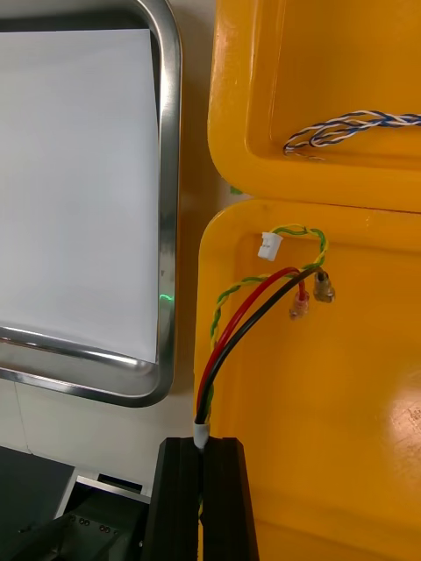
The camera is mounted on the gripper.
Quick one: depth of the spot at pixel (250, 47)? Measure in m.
Roughly 0.127 metres.

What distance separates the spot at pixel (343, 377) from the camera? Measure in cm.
Roughly 23.4 centimetres.

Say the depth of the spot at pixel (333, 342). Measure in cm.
Roughly 22.7 centimetres.

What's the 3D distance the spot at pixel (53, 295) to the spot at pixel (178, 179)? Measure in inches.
Roughly 5.8 inches.

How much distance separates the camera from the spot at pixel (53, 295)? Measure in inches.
Roughly 10.5 inches.

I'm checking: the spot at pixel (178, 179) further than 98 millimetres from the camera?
Yes.

